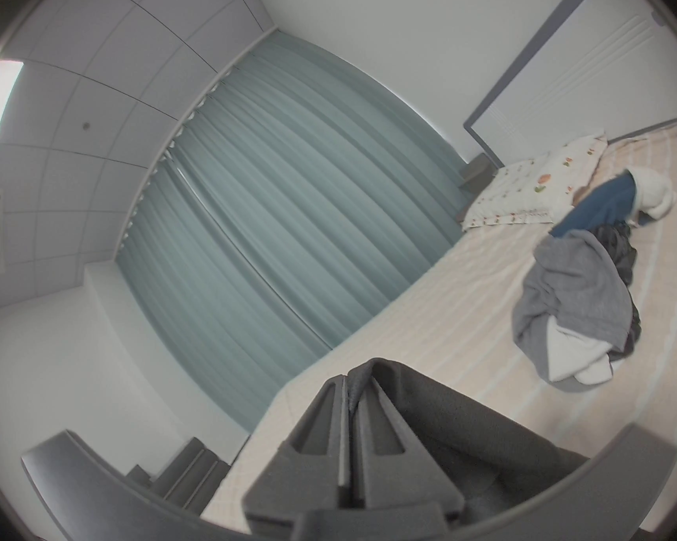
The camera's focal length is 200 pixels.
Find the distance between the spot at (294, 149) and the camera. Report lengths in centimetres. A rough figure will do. Somewhere near 138 centimetres.
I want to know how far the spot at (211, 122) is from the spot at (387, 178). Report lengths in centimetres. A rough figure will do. Just about 168 centimetres.
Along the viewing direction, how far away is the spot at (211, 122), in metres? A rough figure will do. Its depth is about 1.44 metres.
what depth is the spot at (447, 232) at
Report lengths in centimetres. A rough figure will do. Estimated at 131 centimetres.
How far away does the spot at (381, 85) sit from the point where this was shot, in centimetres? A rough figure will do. Estimated at 119 centimetres.
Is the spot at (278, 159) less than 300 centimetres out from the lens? Yes.
